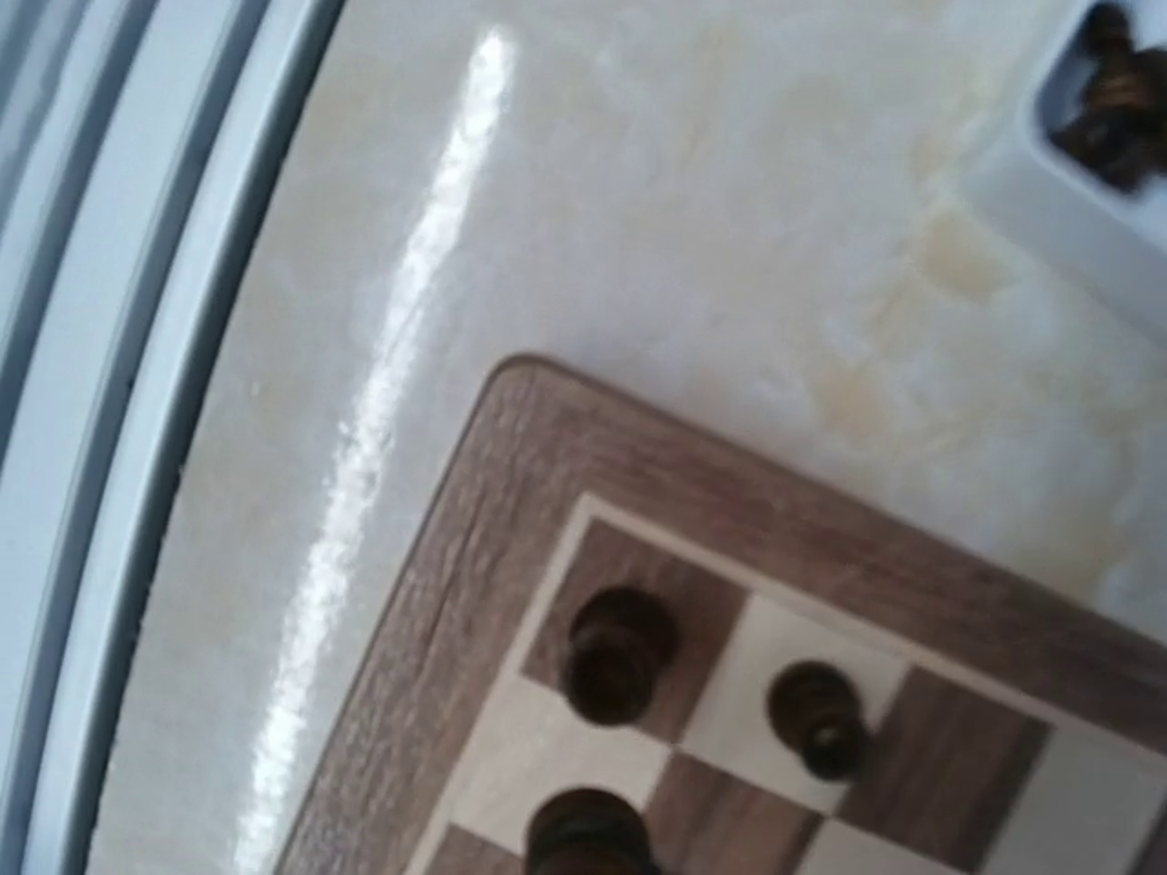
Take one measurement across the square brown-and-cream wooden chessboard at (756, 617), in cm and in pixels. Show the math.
Real size ≈ 12.7 cm
Endpoints: (383, 617), (1100, 617)
Size in pixels = 1100 − 383 = 717 px
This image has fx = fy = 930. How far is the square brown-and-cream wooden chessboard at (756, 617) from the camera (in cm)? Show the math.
Distance = focal length × real size / size in pixels = 930 × 12.7 / 717 = 16.5 cm
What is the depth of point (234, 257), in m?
0.193
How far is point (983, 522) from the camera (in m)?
0.176
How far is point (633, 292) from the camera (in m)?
0.184
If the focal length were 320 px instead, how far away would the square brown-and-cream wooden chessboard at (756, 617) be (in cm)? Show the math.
Distance = focal length × real size / size in pixels = 320 × 12.7 / 717 = 5.7 cm
